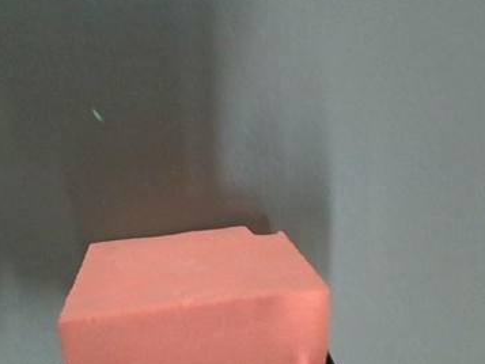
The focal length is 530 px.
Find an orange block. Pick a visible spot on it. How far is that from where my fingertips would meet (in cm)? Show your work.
Where the fingertips would meet: pixel (203, 358), depth ≈ 16.4 cm
Orange block: pixel (194, 333), depth ≈ 12.0 cm
Ahead = object depth - fingertip depth = 12.0 - 16.4 = -4.4 cm
Right of the fingertips ≈ 0.1 cm
Down from the fingertips ≈ -2.2 cm
Total distance = sqrt(ahead^2 + right^2 + down^2) = sqrt((-4.4)^2 + 0.1^2 + (-2.2)^2) = 4.9 cm
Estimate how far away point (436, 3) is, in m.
0.18
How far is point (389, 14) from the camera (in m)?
0.18
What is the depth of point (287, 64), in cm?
17.3
